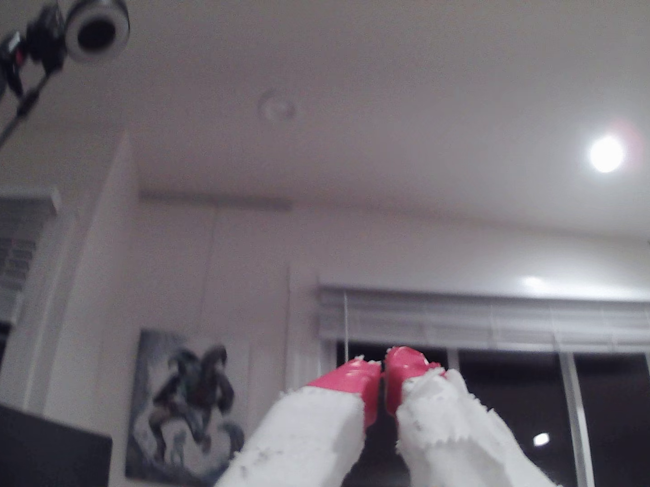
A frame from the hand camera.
depth at point (441,236)	2.7 metres
Euclidean distance point (441,236) to point (473,316)	0.5 metres
estimated 3D distance, point (603,348) to point (448,326)	0.8 metres
distance from camera to point (603,348)	2.3 metres
